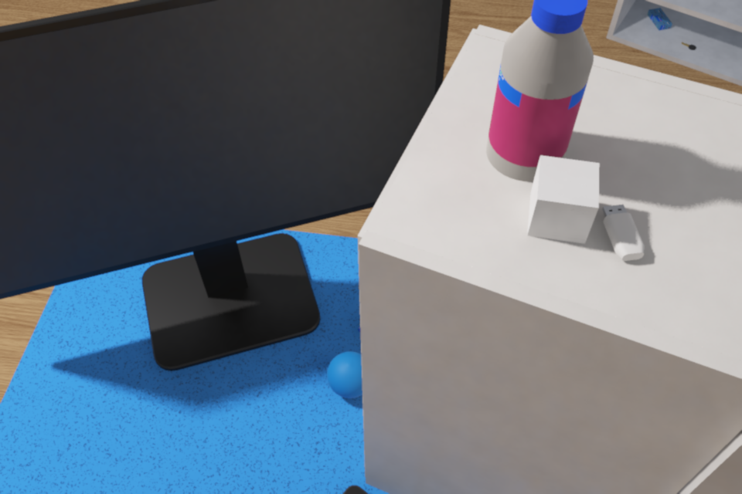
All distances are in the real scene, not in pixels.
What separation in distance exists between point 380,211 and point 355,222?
1411mm

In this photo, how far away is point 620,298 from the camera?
467mm

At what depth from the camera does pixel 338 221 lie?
1921mm

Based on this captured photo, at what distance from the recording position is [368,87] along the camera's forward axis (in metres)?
0.79

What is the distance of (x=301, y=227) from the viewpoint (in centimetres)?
191.0

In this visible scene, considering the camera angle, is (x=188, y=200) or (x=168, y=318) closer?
(x=188, y=200)

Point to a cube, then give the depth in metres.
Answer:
(563, 199), 0.465 metres

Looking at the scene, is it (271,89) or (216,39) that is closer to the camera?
(216,39)

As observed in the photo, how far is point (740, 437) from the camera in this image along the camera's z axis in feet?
1.57

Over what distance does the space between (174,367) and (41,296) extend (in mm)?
995

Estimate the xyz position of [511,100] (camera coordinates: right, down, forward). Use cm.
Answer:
(8.8, -9.2, 47.5)

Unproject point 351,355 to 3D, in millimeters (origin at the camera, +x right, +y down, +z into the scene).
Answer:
(-24, 132, 913)

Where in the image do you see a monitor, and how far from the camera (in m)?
[205,150], 0.786 m

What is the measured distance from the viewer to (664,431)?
51.3 centimetres

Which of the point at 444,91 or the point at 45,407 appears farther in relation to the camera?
the point at 45,407

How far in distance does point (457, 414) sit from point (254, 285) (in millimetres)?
466

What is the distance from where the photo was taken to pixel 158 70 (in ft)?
2.26

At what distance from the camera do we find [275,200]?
0.88m

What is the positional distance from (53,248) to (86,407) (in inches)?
8.74
